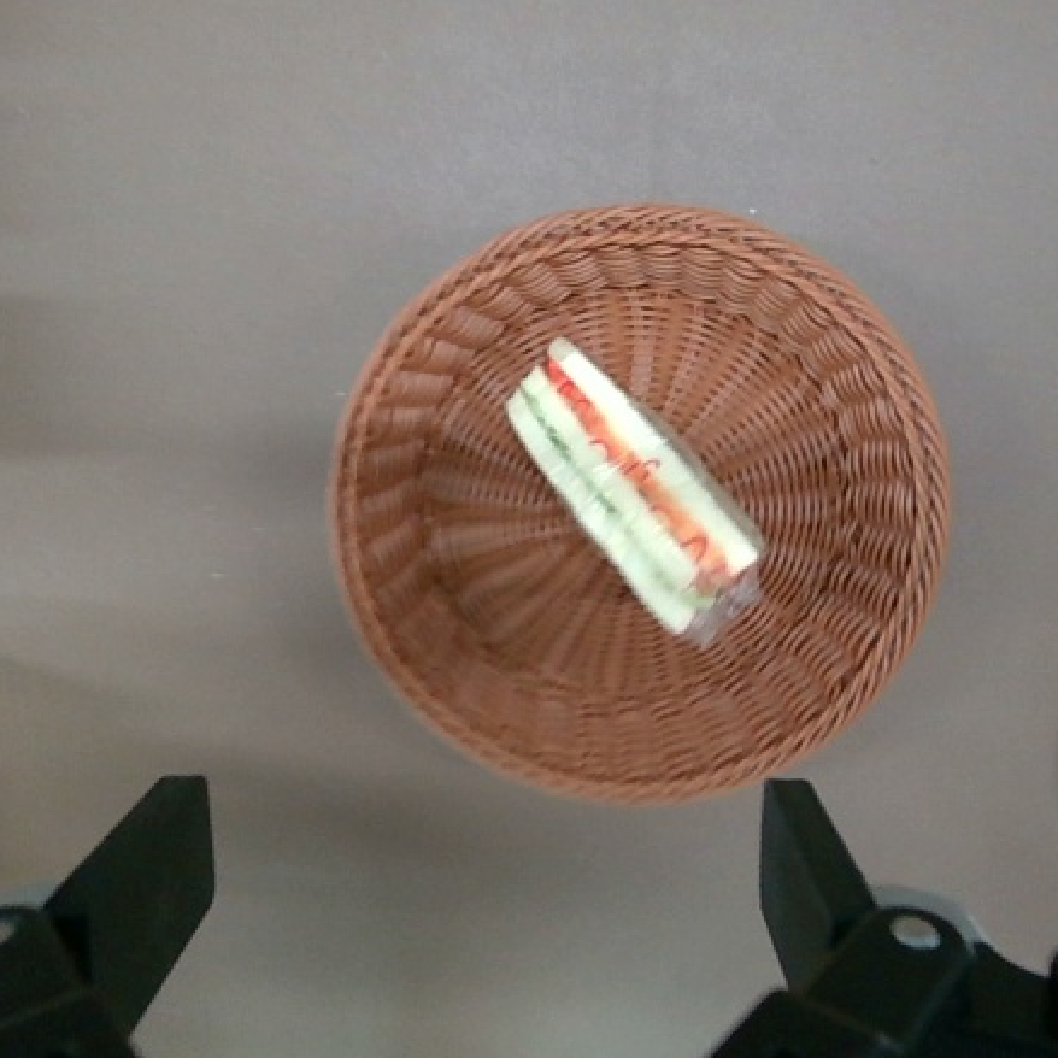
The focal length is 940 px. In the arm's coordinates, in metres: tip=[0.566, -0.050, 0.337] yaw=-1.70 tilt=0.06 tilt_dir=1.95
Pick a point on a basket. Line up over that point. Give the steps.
Basket: at (485, 625)
Spot straight below the gripper: (561, 497)
Offset right in the picture: about -0.044 m
Offset up in the picture: about -0.084 m
Picture right, in the arm's axes = (cos(yaw), sin(yaw)) = (cos(-1.70), sin(-1.70)) = (-0.129, -0.992)
Picture up, in the arm's axes = (-sin(yaw), cos(yaw)) = (0.992, -0.129)
Move = offset right * picture right + offset up * picture up = -0.044 * (-0.129, -0.992) + (-0.084) * (0.992, -0.129) = (-0.078, 0.054) m
Goal = tip + move = (0.566, -0.050) + (-0.078, 0.054) = (0.488, 0.004) m
Length of the move = sqrt((-0.078)^2 + 0.054^2) = 0.095 m
Lined up already (within 0.02 m)? 0.095 >= 0.02, so no
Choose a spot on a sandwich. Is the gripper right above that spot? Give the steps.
Sandwich: at (635, 488)
Spot straight below the gripper: (561, 497)
Offset right in the picture: about 0.032 m
Offset up in the picture: about 0.007 m
Picture right, in the arm's axes = (cos(yaw), sin(yaw)) = (cos(-1.70), sin(-1.70)) = (-0.129, -0.992)
Picture up, in the arm's axes = (-sin(yaw), cos(yaw)) = (0.992, -0.129)
Move = offset right * picture right + offset up * picture up = 0.032 * (-0.129, -0.992) + 0.007 * (0.992, -0.129) = (0.003, -0.033) m
Goal = tip + move = (0.566, -0.050) + (0.003, -0.033) = (0.569, -0.083) m
Length of the move = sqrt(0.003^2 + (-0.033)^2) = 0.033 m
Lined up (within 0.02 m)? 0.033 >= 0.02, so no
